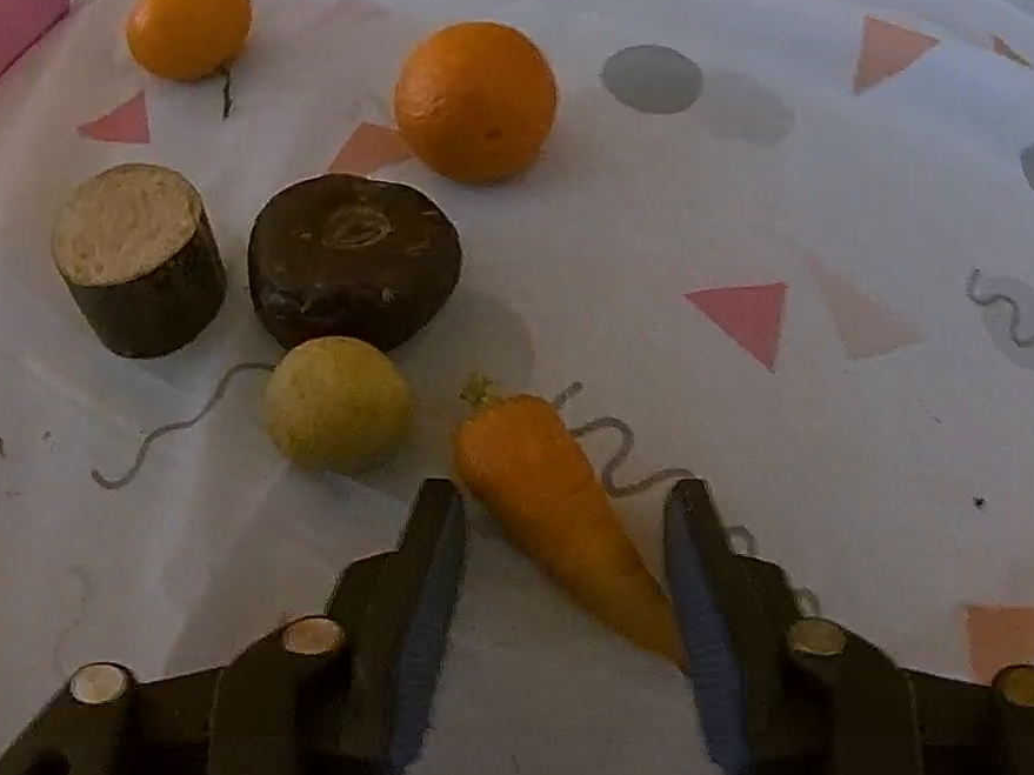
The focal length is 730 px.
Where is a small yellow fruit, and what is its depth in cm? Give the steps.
Location: (339, 406)
Opposite edges: (337, 336), (337, 470)
Size in pixels = 470 − 336 = 134 px
Physical size ≈ 2.3 cm
Distance from the camera = focal length × physical size / size in pixels = 730 × 2.3 / 134 = 12.5 cm
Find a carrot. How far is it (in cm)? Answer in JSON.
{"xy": [521, 463], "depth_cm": 11.7}
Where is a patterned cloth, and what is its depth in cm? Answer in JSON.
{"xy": [1019, 326], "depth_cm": 16.3}
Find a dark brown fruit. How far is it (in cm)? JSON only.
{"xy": [352, 256], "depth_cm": 13.4}
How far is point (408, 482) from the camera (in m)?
0.129
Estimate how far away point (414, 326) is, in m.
0.139
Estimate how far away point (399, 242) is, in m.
0.137
